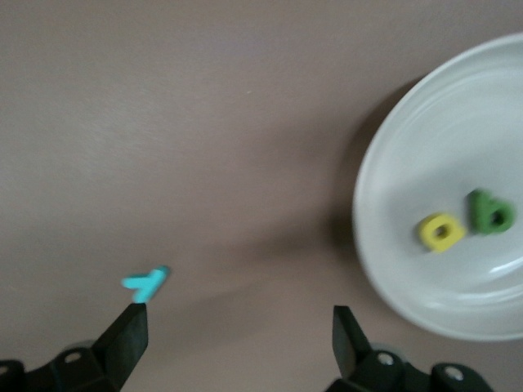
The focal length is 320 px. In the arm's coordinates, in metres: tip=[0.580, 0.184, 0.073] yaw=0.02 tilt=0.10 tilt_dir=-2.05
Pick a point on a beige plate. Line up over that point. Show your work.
Beige plate: pixel (383, 180)
Where the gripper would land: (253, 255)
Gap right in the picture: about 0.090 m
Gap up in the picture: about 0.058 m
Picture right, in the arm's axes = (cos(yaw), sin(yaw)) = (cos(0.02), sin(0.02)) = (1.000, 0.020)
Picture up, in the arm's axes = (-sin(yaw), cos(yaw)) = (-0.020, 1.000)
Move = gap right * picture right + gap up * picture up = 0.090 * (1.000, 0.020) + 0.058 * (-0.020, 1.000) = (0.089, 0.060) m
New position = tip + move = (0.580, 0.184) + (0.089, 0.060) = (0.669, 0.244) m
Length of the move = sqrt(0.089^2 + 0.060^2) = 0.107 m
Lined up to begin with (within 0.02 m)? 0.107 >= 0.02, so no
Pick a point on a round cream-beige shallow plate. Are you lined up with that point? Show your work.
Round cream-beige shallow plate: pixel (383, 246)
Where the gripper would land: (253, 255)
Gap right in the picture: about 0.092 m
Gap up in the picture: about 0.011 m
Picture right, in the arm's axes = (cos(yaw), sin(yaw)) = (cos(0.02), sin(0.02)) = (1.000, 0.020)
Picture up, in the arm's axes = (-sin(yaw), cos(yaw)) = (-0.020, 1.000)
Move = gap right * picture right + gap up * picture up = 0.092 * (1.000, 0.020) + 0.011 * (-0.020, 1.000) = (0.092, 0.013) m
New position = tip + move = (0.580, 0.184) + (0.092, 0.013) = (0.672, 0.197) m
Length of the move = sqrt(0.092^2 + 0.013^2) = 0.093 m
Lined up (within 0.02 m)? 0.093 >= 0.02, so no
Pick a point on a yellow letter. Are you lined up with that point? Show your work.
Yellow letter: pixel (440, 232)
Where the gripper would land: (253, 255)
Gap right in the picture: about 0.133 m
Gap up in the picture: about 0.020 m
Picture right, in the arm's axes = (cos(yaw), sin(yaw)) = (cos(0.02), sin(0.02)) = (1.000, 0.020)
Picture up, in the arm's axes = (-sin(yaw), cos(yaw)) = (-0.020, 1.000)
Move = gap right * picture right + gap up * picture up = 0.133 * (1.000, 0.020) + 0.020 * (-0.020, 1.000) = (0.133, 0.023) m
New position = tip + move = (0.580, 0.184) + (0.133, 0.023) = (0.713, 0.207) m
Length of the move = sqrt(0.133^2 + 0.023^2) = 0.135 m
Lined up (within 0.02 m)? 0.135 >= 0.02, so no
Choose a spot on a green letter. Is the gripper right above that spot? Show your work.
Green letter: pixel (490, 213)
Where the gripper would land: (253, 255)
Gap right in the picture: about 0.163 m
Gap up in the picture: about 0.036 m
Picture right, in the arm's axes = (cos(yaw), sin(yaw)) = (cos(0.02), sin(0.02)) = (1.000, 0.020)
Picture up, in the arm's axes = (-sin(yaw), cos(yaw)) = (-0.020, 1.000)
Move = gap right * picture right + gap up * picture up = 0.163 * (1.000, 0.020) + 0.036 * (-0.020, 1.000) = (0.162, 0.039) m
New position = tip + move = (0.580, 0.184) + (0.162, 0.039) = (0.742, 0.223) m
Length of the move = sqrt(0.162^2 + 0.039^2) = 0.167 m
Lined up (within 0.02 m)? 0.167 >= 0.02, so no
